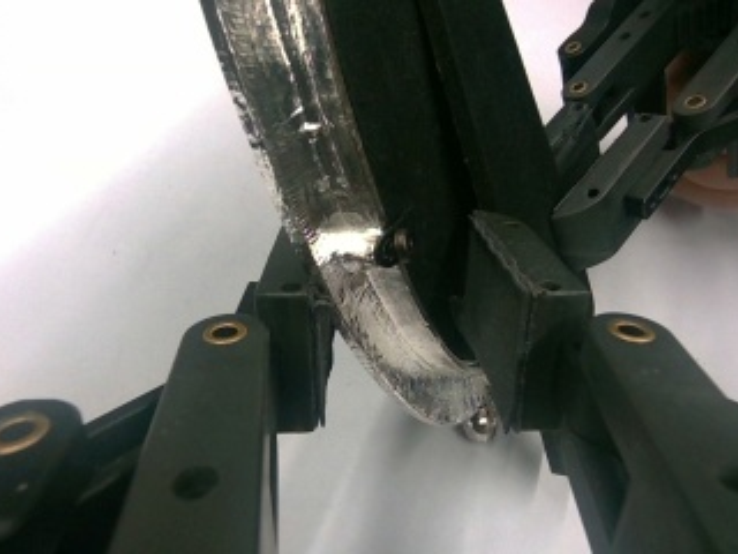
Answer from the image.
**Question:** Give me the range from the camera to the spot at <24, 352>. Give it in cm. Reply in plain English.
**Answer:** Looking through the camera, the spot at <24, 352> is about 14.4 centimetres away.

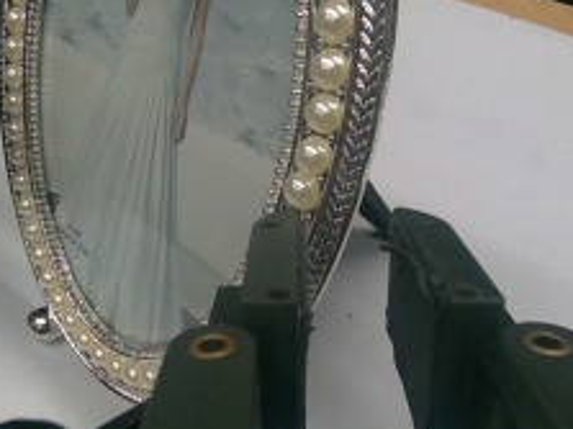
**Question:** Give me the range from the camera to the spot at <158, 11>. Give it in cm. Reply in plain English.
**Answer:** Looking through the camera, the spot at <158, 11> is about 13.2 centimetres away.

